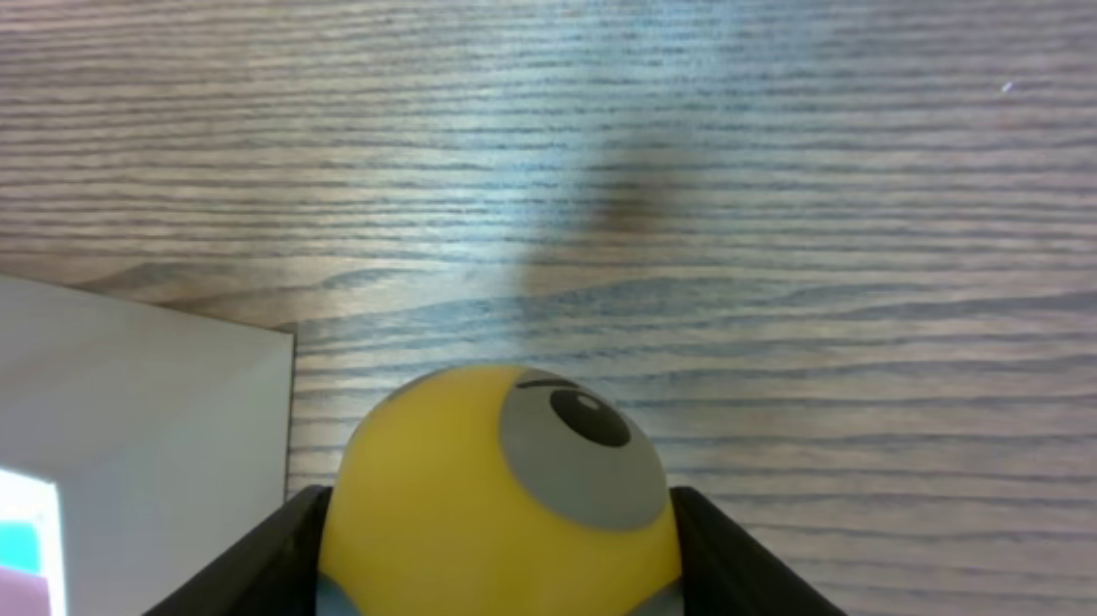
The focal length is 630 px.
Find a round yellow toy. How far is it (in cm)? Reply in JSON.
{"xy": [499, 539], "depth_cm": 7.2}
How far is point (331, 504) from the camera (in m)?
0.08
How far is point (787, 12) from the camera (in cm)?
15.4
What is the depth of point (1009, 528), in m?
0.17
